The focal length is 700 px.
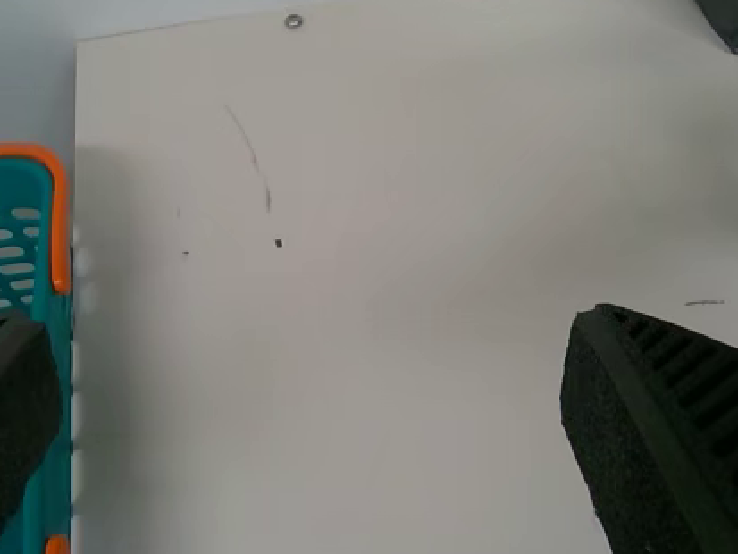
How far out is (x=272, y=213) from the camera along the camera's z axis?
445 millimetres

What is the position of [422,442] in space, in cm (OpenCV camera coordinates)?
(2.8, 8.6, 36.7)

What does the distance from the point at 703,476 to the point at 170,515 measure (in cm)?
31.9

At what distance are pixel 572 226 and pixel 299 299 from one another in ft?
0.575

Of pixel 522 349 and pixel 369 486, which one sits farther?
pixel 522 349

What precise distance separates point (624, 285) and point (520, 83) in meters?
0.173

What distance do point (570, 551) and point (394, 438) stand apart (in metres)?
0.101

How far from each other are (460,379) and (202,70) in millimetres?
300

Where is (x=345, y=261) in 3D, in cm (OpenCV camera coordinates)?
(-1.4, -0.9, 42.5)

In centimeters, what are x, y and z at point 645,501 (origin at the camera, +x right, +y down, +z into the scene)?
(3.4, 2.7, 8.6)

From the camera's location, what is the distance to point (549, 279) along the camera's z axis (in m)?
0.416

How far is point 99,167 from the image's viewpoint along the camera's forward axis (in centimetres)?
46.8

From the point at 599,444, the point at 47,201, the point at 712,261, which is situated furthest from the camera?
the point at 712,261

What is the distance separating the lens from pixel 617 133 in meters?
0.473

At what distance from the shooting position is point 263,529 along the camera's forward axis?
346 millimetres

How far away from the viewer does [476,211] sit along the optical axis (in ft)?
1.451

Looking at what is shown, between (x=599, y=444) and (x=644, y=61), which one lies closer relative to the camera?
(x=599, y=444)

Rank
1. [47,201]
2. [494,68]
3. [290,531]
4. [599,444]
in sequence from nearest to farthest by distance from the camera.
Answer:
[599,444] → [290,531] → [47,201] → [494,68]

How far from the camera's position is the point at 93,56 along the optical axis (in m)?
0.523

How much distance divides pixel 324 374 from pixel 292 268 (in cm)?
7.2

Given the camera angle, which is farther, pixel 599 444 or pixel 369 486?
pixel 369 486

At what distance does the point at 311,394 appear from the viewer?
382mm

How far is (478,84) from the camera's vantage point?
0.498 meters
